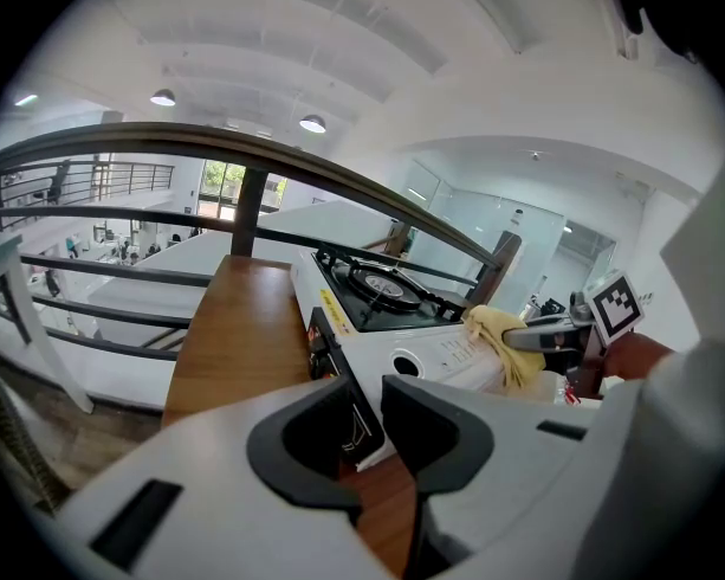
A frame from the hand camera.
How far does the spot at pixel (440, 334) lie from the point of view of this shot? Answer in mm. approximately 206 millimeters
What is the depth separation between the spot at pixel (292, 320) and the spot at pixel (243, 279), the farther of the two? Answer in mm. approximately 45 millimeters
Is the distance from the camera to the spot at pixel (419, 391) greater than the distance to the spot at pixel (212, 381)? no
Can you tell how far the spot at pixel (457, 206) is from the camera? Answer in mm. approximately 3708 millimeters
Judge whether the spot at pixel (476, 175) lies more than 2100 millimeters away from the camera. yes
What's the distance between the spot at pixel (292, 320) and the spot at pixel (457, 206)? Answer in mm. approximately 4637 millimeters
